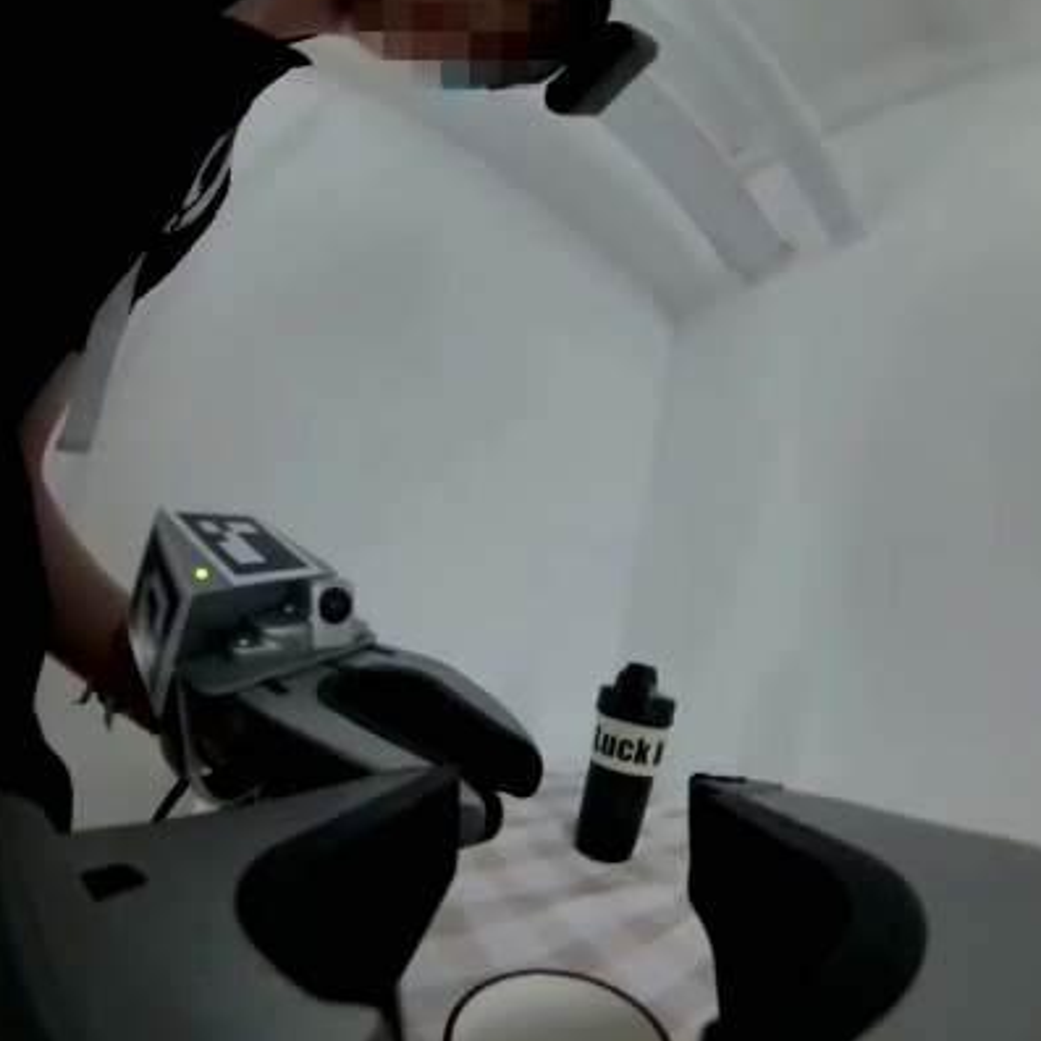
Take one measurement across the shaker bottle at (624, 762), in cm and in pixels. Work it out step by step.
Actual size: about 7.4 cm
Endpoints: (590, 756), (660, 770)
Apparent size = sqrt((660 - 590)^2 + (770 - 756)^2) = 71 px
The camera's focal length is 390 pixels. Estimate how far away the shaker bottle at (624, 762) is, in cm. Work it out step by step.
Depth = focal length * actual size / apparent size = 390 * 7.4 / 71 = 40.6 cm
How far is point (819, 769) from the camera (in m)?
0.449
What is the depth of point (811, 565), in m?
0.538
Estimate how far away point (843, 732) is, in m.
0.441
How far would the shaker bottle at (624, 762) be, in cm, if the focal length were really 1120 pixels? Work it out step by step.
Depth = focal length * actual size / apparent size = 1120 * 7.4 / 71 = 116.7 cm
